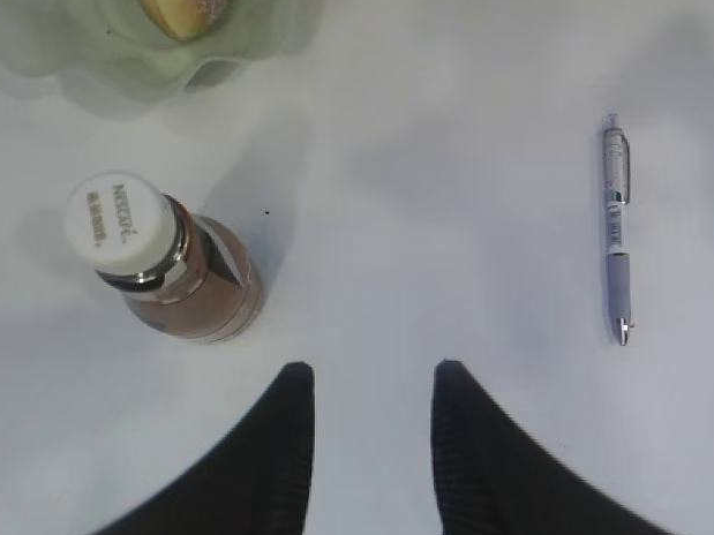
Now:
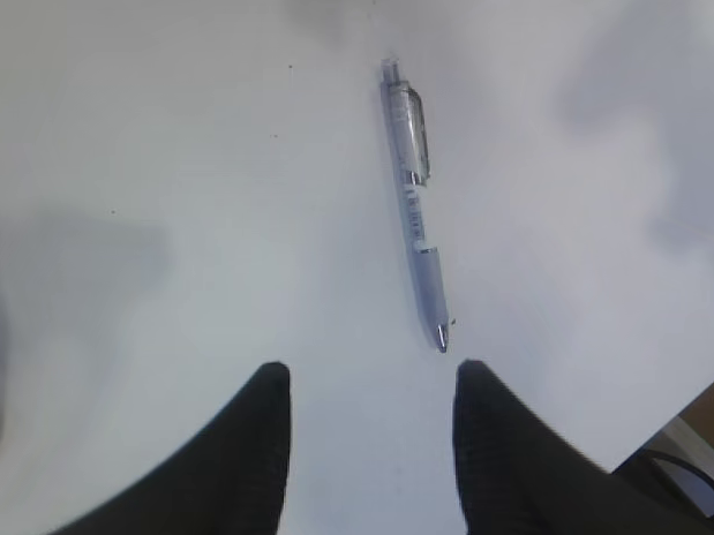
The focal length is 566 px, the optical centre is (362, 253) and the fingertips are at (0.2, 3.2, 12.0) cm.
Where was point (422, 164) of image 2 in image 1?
[624, 190]
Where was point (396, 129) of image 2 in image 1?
[606, 163]
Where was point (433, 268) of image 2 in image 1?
[622, 268]
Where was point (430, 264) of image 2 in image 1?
[620, 265]
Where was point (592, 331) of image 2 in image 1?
out of view
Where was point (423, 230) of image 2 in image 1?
[621, 237]
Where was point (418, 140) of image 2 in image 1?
[623, 172]
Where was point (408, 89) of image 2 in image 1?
[621, 134]
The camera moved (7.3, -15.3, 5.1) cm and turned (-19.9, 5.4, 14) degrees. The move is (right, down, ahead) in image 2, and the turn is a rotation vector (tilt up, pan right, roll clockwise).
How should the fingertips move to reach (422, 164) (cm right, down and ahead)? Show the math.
Match in image 1: (624, 190)
Lens distortion: small
Without the rotation = (624, 190) rotated by (19.9, -5.4, -14) degrees = (540, -81)
Parallax in y = -81 - 164 = -245 px
Pixels from centre = -81 - 253 = -334 px
Depth = (focal length · move down - pixels from centre · move ahead) / parallax = (566 · (-15.3) - (-334) · 5.1) / (-245) = (-8659.8 - (-1703.4)) / (-245) = -6956.4 / (-245) = 28.4 cm
Right of the camera = (x - centre x) · depth / focal length = (422 - 362) · 28.4 / 566 = 3.0 cm
Down from the camera = (y - centre y) · depth / focal length = (164 - 253) · 28.4 / 566 = -4.5 cm
Offset = (right, down, depth) - fingertips = (3.0, -4.5, 28.4) - (0.2, 3.2, 12.0) = (2.8, -7.7, 16.4) cm
Would closing now pinch that exact spot? no
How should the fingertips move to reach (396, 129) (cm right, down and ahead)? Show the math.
Match in image 1: (606, 163)
Lens distortion: small
Without the rotation = (606, 163) rotated by (19.9, -5.4, -14) degrees = (518, -110)
Parallax in y = -110 - 129 = -239 px
Pixels from centre = -110 - 253 = -363 px
Depth = (focal length · move down - pixels from centre · move ahead) / parallax = (566 · (-15.3) - (-363) · 5.1) / (-239) = (-8659.8 - (-1851.3)) / (-239) = -6808.5 / (-239) = 28.5 cm
Right of the camera = (x - centre x) · depth / focal length = (396 - 362) · 28.5 / 566 = 1.7 cm
Down from the camera = (y - centre y) · depth / focal length = (129 - 253) · 28.5 / 566 = -6.2 cm
Offset = (right, down, depth) - fingertips = (1.7, -6.2, 28.5) - (0.2, 3.2, 12.0) = (1.5, -9.4, 16.5) cm
Would closing now pinch that exact spot? no
